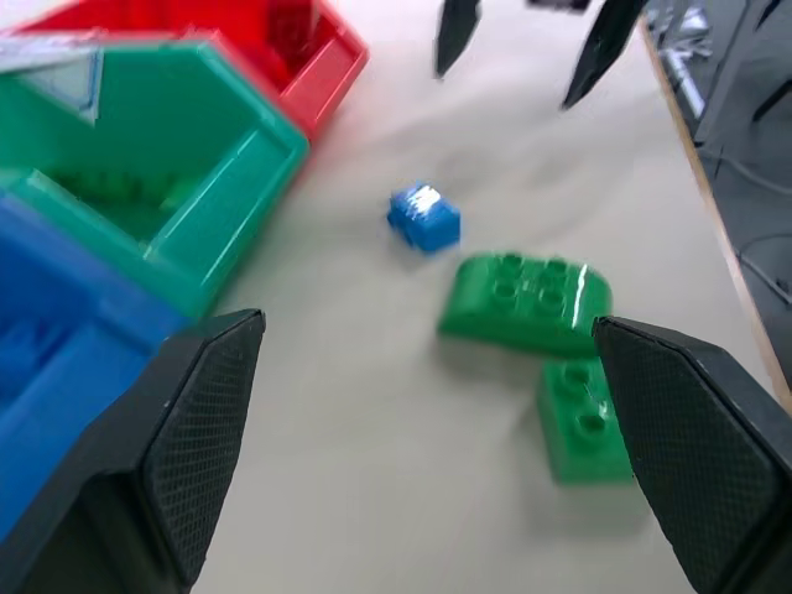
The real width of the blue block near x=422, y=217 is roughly four centimetres.
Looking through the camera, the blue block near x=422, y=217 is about twenty-three centimetres away.
